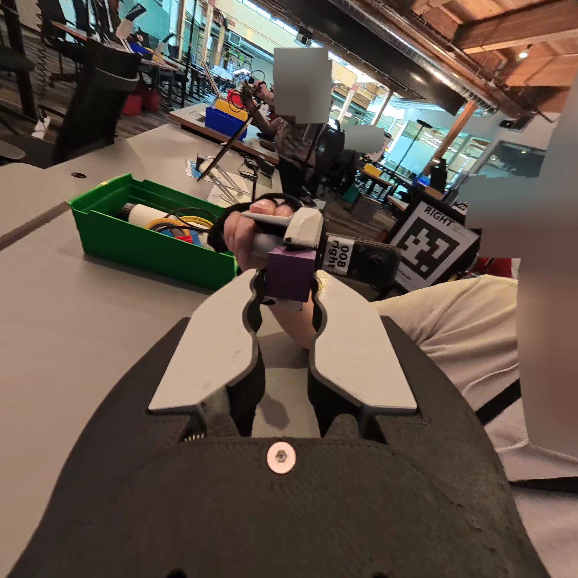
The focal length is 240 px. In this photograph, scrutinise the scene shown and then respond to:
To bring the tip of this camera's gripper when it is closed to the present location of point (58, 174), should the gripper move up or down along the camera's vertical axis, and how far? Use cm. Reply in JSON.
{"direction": "up", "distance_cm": 28.3}

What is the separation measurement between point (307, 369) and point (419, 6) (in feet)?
21.018

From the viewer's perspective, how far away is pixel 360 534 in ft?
0.132

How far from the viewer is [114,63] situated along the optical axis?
0.845 metres

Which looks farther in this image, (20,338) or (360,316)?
(20,338)

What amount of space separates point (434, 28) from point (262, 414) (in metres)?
6.615

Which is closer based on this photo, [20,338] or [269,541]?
[269,541]

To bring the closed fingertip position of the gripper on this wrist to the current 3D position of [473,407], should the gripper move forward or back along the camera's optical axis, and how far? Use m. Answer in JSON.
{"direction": "forward", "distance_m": 0.154}

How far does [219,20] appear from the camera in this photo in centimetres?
482.0

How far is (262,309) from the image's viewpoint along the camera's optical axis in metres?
0.540

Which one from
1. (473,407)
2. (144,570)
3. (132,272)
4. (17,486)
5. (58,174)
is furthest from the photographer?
(58,174)

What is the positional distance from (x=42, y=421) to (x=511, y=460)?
500mm

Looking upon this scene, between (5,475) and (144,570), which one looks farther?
(5,475)

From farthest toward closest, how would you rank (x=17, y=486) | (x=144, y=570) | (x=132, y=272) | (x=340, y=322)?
(x=132, y=272)
(x=17, y=486)
(x=340, y=322)
(x=144, y=570)

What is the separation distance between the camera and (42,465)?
239mm

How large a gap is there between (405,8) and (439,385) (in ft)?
22.258

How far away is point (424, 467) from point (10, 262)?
1.921 feet

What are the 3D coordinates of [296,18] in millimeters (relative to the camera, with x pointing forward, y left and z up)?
(4785, -151, 5338)

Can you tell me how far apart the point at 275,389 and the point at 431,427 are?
1.228ft

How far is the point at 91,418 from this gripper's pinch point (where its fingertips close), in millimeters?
105

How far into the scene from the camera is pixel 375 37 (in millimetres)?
4736

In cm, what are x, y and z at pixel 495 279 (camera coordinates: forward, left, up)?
(33.9, -28.8, 1.3)

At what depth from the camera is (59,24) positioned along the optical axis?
8.833 feet

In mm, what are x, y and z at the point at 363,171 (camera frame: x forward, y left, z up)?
(4188, -1292, 2035)

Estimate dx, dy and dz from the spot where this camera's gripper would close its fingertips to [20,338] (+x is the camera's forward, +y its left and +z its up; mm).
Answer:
(170, 347, -73)

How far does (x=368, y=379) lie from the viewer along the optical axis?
0.230ft

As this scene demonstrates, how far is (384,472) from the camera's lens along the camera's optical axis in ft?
0.156
